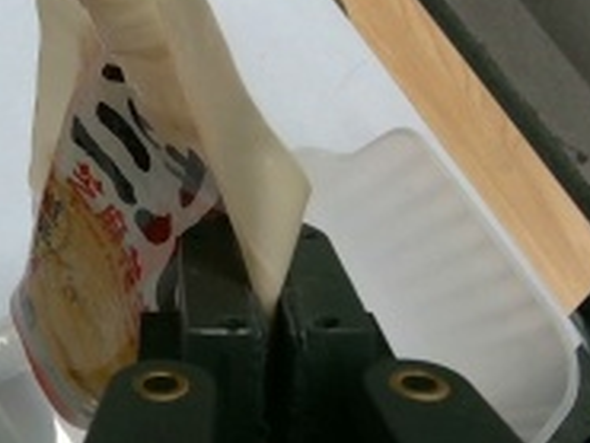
What depth would a depth sensor at the camera report for the spot at <135, 221>? Round it. Roughly 12 cm.
camera distance: the spot at <374, 20> less than the spot at <339, 320>? (yes/no) No.
How much farther from the camera is the spot at <320, 103> than the spot at <224, 250>? Round it. by 30 cm
Checking: how far is the spot at <135, 221> from the spot at <157, 211>? Round it. ~1 cm
What's the as-the-crow-flies distance from the spot at <320, 103> to the spot at <374, 20>? Round it. Estimated: 11 cm.
Let me know how far beyond the spot at <157, 211> the spot at <397, 97> sits along the viewing direction. Round it. by 31 cm
